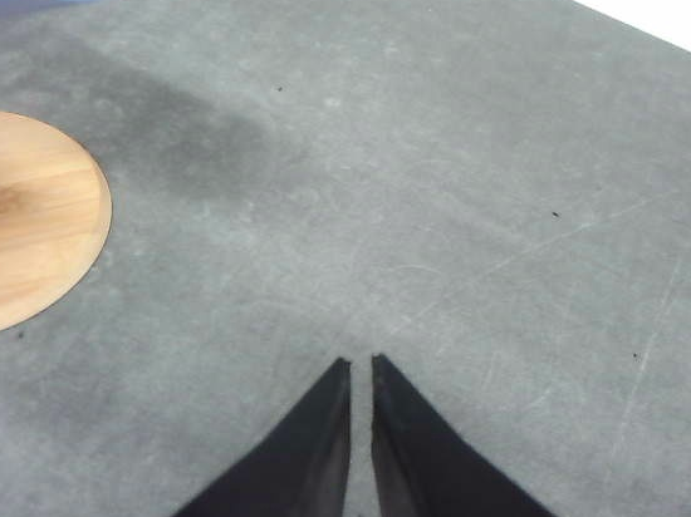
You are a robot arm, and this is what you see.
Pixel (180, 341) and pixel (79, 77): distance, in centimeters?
21.1 centimeters.
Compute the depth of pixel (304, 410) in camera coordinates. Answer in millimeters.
99 millimeters.
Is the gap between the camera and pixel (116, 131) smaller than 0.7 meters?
Yes.
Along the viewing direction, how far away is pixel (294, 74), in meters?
0.438 meters.
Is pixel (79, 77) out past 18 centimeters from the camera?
Yes.
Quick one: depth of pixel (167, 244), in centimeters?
34.1 centimeters.
